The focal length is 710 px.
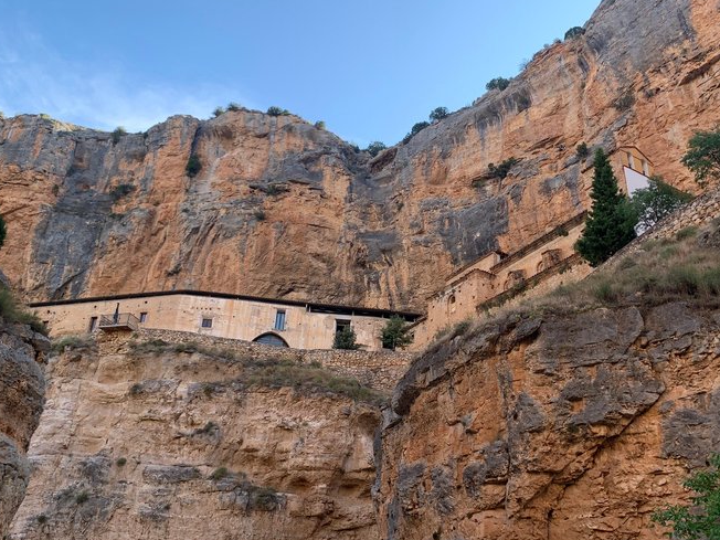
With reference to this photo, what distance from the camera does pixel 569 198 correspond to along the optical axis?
120 ft

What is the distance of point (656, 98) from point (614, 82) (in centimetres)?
365

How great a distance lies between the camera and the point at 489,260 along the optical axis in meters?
36.9

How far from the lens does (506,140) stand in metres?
44.2

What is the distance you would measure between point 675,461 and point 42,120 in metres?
51.9

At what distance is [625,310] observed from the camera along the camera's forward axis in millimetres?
11963

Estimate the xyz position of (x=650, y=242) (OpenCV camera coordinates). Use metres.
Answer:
(6.78, -0.64, 16.70)

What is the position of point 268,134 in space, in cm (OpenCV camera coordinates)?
(-671, -1001, 5248)

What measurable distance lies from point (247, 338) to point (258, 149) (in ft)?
60.9

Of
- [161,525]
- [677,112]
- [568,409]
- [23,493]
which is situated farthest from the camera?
[677,112]

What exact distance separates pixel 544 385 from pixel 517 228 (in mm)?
27702

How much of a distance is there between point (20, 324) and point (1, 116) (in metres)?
57.7

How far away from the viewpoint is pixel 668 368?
11.1 metres

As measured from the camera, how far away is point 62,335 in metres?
36.7

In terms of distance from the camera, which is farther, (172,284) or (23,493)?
(172,284)

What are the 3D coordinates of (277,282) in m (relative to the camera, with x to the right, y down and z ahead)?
(-5.06, 0.75, 43.94)

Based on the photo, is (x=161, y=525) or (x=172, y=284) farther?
(x=172, y=284)

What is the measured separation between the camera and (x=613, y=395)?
11.2m

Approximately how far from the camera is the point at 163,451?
28.3 m

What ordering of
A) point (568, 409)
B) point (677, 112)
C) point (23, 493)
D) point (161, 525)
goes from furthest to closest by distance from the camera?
1. point (677, 112)
2. point (161, 525)
3. point (568, 409)
4. point (23, 493)

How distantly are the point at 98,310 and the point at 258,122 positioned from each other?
20050mm

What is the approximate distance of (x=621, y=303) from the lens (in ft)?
39.7
